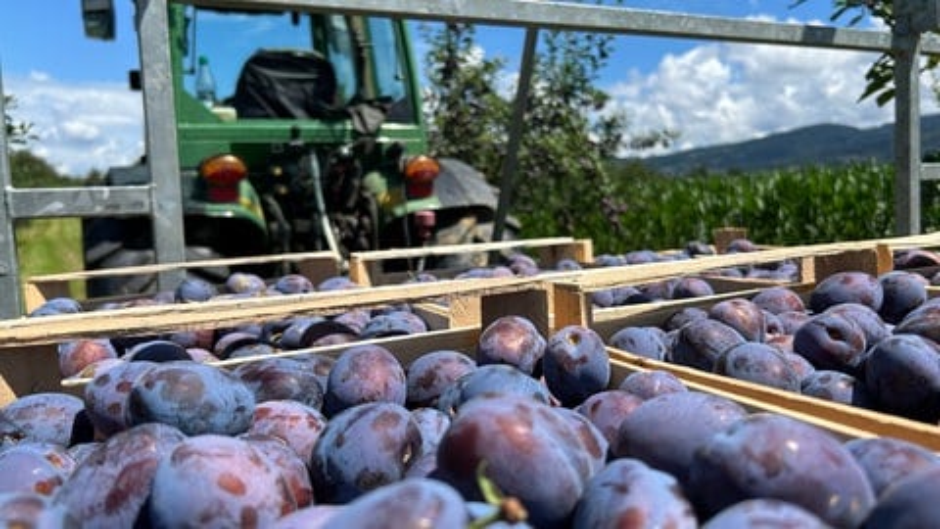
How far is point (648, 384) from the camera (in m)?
0.264
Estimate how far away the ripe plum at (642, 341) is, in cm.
35.1
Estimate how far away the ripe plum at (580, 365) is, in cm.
28.7
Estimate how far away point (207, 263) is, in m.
0.625
